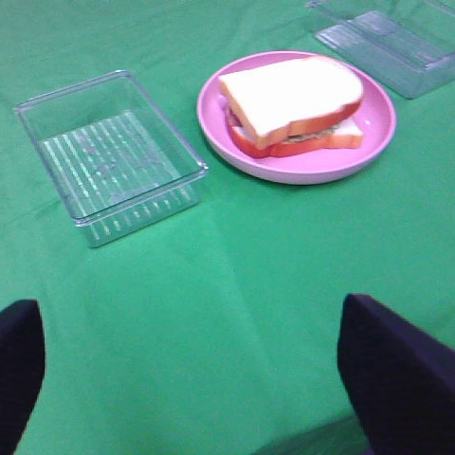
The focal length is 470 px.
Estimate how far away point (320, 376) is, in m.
0.355
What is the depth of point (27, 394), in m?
0.109
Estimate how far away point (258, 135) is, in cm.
46.6
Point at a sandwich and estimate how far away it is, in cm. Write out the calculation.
Position in the image: (289, 108)
Edges: (224, 115), (362, 98)
Size in the image = √((362 − 224)² + (115 − 98)²) = 139 px
Real size ≈ 14.3 cm
Depth = focal length × real size ÷ size in the image = 470 × 14.3 ÷ 139 = 48.4 cm
